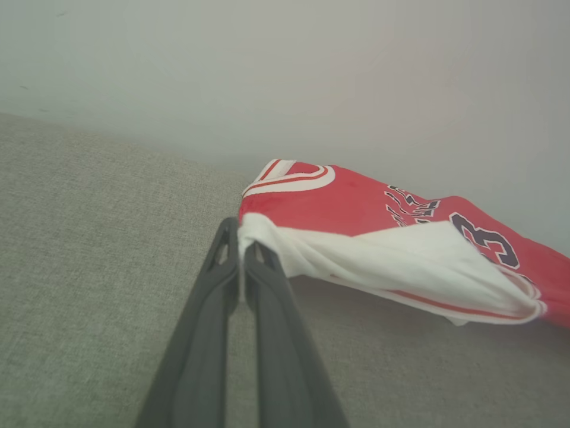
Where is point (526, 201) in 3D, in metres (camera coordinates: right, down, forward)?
(0.368, -0.019, 0.474)

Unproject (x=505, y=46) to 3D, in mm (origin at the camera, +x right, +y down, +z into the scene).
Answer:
(247, -188, 335)

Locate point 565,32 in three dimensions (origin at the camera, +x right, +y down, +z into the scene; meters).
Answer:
(0.307, -0.198, 0.323)

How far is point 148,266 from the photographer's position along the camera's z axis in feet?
0.588

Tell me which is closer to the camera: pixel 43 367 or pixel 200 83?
pixel 43 367

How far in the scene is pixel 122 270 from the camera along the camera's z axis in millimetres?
170

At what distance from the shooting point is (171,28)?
32.9 cm

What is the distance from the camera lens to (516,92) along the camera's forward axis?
367mm

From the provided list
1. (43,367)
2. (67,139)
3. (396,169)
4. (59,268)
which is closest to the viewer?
(43,367)

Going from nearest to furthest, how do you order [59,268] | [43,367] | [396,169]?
[43,367]
[59,268]
[396,169]

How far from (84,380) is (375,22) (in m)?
0.400

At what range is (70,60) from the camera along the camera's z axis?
1.148 feet

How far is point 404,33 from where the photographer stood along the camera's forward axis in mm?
330

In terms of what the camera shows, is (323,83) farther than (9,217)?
Yes

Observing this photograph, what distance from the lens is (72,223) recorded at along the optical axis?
180mm

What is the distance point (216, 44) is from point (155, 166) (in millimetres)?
186

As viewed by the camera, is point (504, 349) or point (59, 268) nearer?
point (59, 268)

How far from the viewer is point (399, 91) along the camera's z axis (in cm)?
37.1

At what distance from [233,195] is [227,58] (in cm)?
19.7

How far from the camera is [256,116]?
15.65 inches

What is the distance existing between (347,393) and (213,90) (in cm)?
36.1

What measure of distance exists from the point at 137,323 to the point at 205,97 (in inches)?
12.55

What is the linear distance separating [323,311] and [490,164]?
14.73 inches
